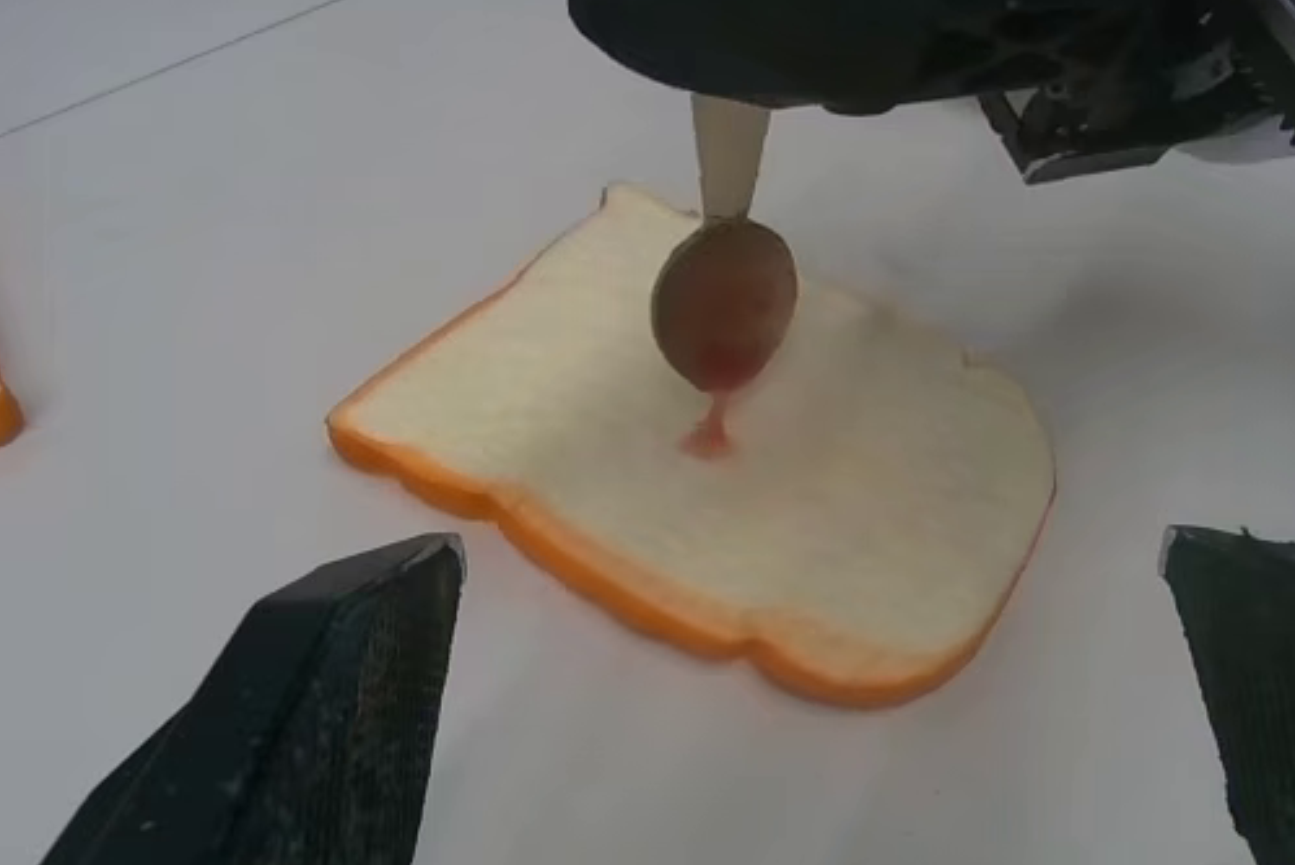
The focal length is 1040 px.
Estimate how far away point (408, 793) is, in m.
0.086
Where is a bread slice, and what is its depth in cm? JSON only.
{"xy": [849, 551], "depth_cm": 21.2}
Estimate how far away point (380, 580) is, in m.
0.083
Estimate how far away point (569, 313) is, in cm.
25.6
